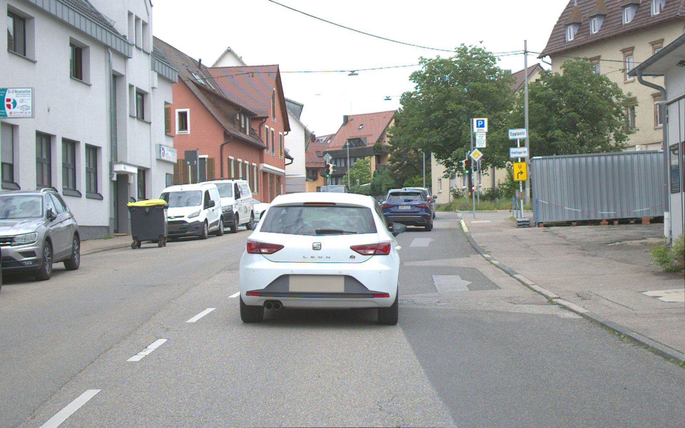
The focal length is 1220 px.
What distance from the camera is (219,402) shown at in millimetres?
8590

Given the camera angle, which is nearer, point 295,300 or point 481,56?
point 295,300

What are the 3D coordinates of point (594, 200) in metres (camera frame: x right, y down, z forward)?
(7.90, -0.26, 37.99)

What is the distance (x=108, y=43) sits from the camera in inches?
1654

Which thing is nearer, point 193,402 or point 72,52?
point 193,402

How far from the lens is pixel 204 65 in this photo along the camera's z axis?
73.2 meters

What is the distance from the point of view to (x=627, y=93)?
6886cm

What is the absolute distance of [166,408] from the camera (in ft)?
27.4

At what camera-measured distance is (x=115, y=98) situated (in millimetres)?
42754

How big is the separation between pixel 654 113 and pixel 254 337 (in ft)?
227

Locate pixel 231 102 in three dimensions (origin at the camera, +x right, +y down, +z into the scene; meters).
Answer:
(-6.02, -5.88, 67.23)

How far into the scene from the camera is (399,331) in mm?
12915

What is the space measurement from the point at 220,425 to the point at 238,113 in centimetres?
5991

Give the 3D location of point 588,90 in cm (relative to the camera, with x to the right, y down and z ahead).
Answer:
(1387, -663, 6815)

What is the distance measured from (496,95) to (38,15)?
48.2 meters

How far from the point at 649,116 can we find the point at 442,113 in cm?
1335

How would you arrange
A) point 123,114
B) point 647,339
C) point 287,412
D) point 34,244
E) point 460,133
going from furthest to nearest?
point 460,133, point 123,114, point 34,244, point 647,339, point 287,412

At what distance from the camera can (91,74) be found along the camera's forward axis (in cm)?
4119

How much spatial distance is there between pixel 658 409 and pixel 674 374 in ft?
6.06

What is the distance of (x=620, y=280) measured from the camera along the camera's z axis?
1829 centimetres

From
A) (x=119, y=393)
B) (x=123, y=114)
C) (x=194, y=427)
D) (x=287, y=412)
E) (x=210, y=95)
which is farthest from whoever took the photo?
(x=210, y=95)

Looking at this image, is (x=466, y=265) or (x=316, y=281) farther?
(x=466, y=265)

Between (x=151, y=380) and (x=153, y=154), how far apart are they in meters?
38.6
